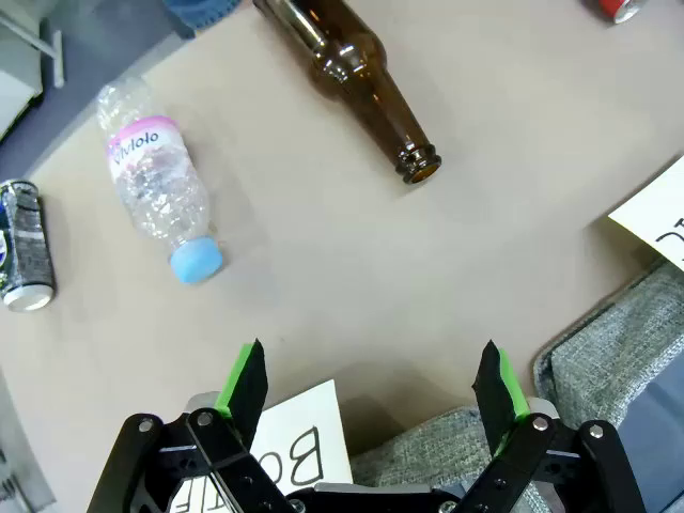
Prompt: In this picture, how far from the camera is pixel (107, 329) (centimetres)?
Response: Approx. 25.3cm

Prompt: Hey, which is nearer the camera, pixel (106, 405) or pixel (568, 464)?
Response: Pixel (568, 464)

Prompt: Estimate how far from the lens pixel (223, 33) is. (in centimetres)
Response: Approx. 30.0cm

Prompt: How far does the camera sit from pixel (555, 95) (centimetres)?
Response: Approx. 27.5cm

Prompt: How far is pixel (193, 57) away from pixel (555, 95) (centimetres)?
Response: Approx. 31.9cm

